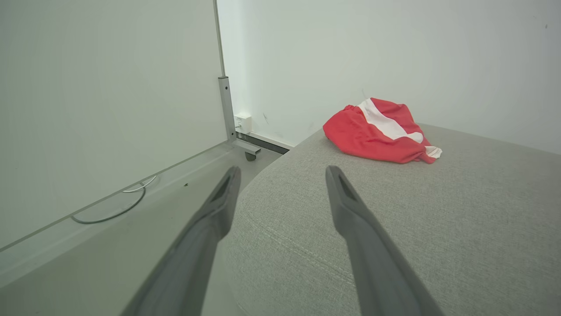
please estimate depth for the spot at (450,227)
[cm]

24.9

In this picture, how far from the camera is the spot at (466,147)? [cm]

38.6

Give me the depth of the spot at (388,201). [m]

0.290

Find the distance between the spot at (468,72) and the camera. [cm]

56.2

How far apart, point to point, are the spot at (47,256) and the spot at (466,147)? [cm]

107.2

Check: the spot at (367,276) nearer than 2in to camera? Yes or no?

no

